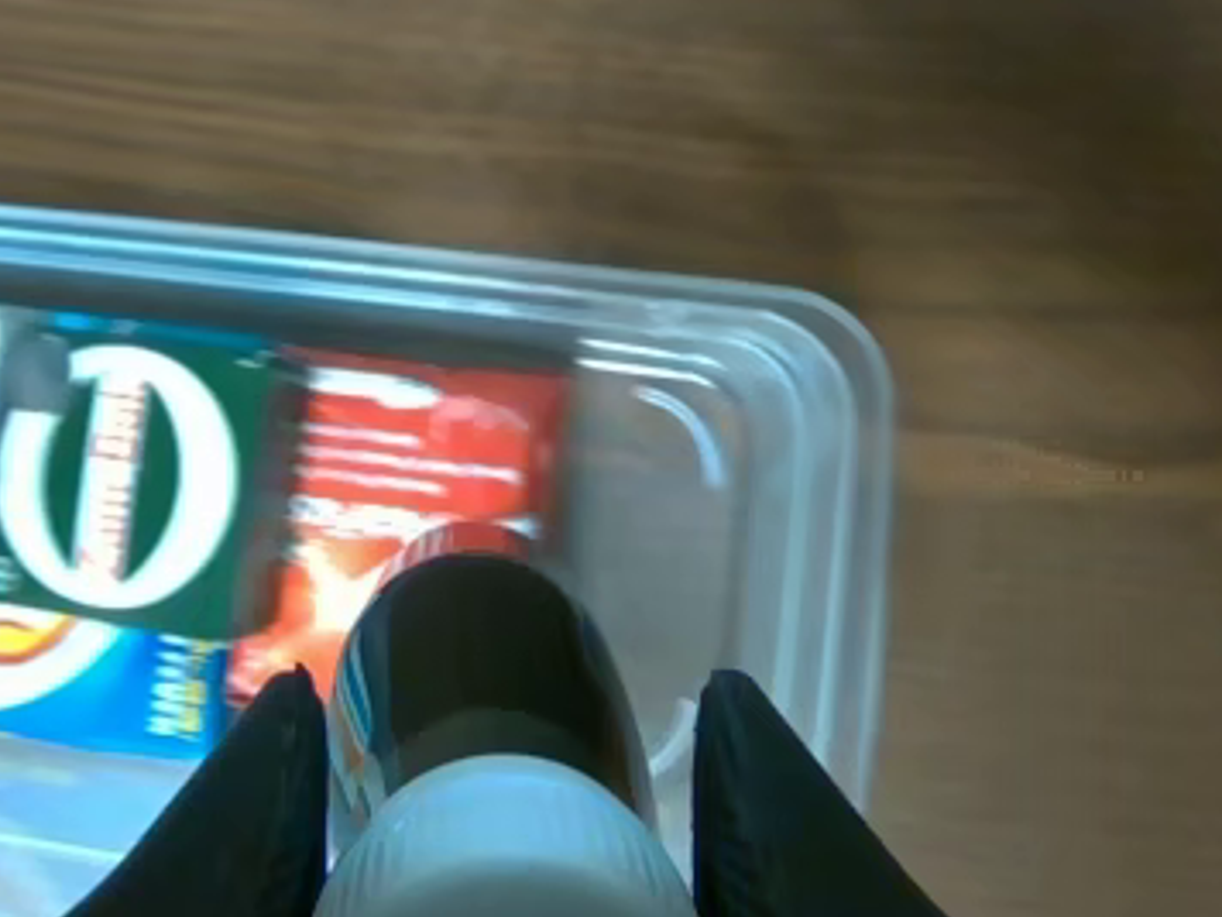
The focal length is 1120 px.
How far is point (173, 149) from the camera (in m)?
0.307
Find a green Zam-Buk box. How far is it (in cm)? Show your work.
Position in the image: (152, 410)
Edge pixels: (117, 623), (159, 327)
Size in the image = √((159 − 117)² + (623 − 327)²) = 299 px
Physical size ≈ 6.3 cm
Depth = focal length × physical size ÷ size in the image = 1120 × 6.3 ÷ 299 = 23.6 cm
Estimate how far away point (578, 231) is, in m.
0.296
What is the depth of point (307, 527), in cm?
25.4
